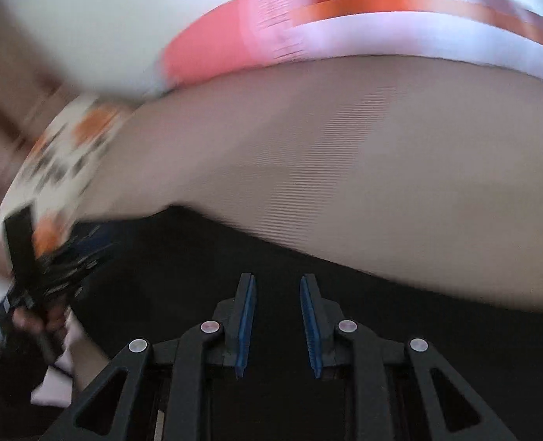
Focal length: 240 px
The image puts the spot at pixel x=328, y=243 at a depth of eight inches.
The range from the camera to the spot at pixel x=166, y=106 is twenty inches.
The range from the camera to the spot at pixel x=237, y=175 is eleven inches.
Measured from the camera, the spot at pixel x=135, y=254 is eleven inches away.
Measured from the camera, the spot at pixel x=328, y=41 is eleven inches away.
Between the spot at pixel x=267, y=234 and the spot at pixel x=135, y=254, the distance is eight inches.
